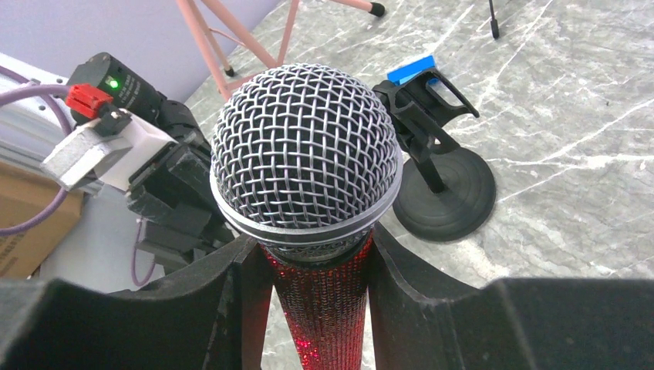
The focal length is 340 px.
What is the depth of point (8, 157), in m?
0.737
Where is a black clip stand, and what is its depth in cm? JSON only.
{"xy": [443, 203], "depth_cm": 36.2}
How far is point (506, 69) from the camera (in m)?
0.410
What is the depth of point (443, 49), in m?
0.474
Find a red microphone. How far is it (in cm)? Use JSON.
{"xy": [307, 157], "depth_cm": 7.7}
